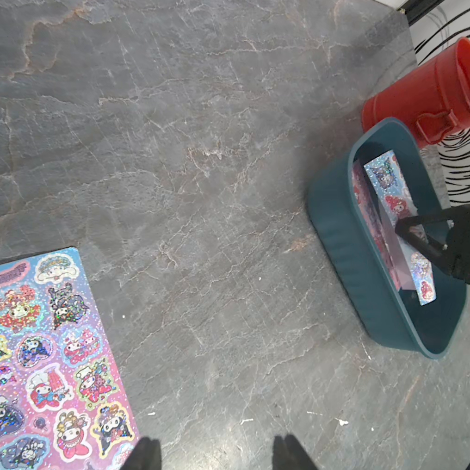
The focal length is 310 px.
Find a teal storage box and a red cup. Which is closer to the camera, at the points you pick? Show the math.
Teal storage box: at (405, 324), depth ≈ 32.5 cm
Red cup: at (439, 99), depth ≈ 36.1 cm
Comparison: 32.5 < 36.1
Closer: teal storage box
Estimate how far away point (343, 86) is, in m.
0.425
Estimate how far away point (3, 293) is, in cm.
19.3
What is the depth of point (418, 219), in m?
0.346
